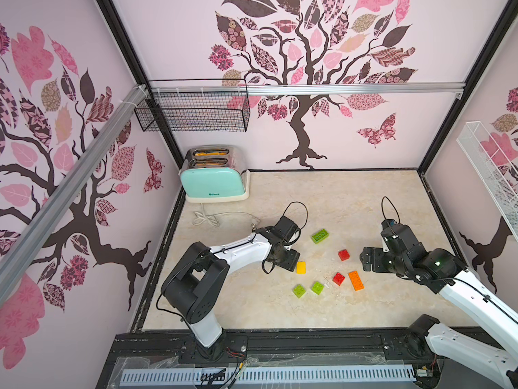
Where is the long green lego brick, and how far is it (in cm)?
(318, 238), 97.7 cm
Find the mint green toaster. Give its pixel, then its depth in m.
(207, 170), 1.006 m
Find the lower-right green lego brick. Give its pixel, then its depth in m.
(317, 287), 0.856 m
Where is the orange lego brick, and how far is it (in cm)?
(355, 277), 88.9 cm
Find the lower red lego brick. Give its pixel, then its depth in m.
(338, 279), 0.872 m
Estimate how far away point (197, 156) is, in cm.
103.8
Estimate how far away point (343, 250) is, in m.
0.953
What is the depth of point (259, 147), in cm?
120.0
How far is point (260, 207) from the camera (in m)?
1.100
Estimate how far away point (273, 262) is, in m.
0.796
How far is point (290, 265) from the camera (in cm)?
80.9
